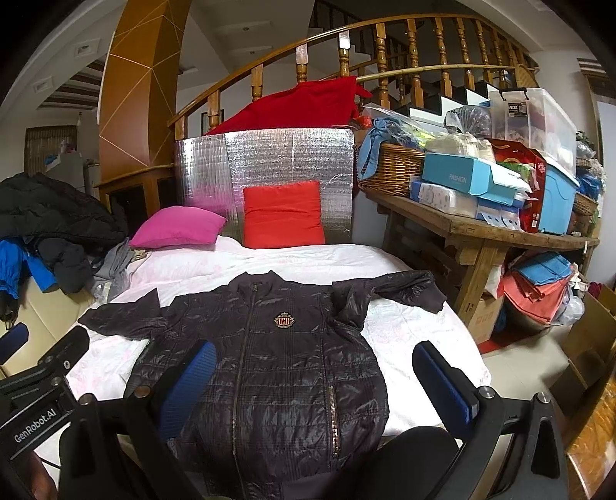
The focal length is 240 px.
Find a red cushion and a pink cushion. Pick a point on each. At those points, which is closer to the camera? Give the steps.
Red cushion: at (281, 215), depth ≈ 112.2 cm
Pink cushion: at (174, 226), depth ≈ 81.2 cm
Comparison: 81.2 < 112.2
Closer: pink cushion
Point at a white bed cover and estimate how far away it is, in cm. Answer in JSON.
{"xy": [394, 327], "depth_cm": 54.0}
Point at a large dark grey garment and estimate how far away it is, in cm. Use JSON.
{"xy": [292, 405], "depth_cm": 34.7}
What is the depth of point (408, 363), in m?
0.44
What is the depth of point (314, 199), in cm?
116.4
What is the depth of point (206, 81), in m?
3.01
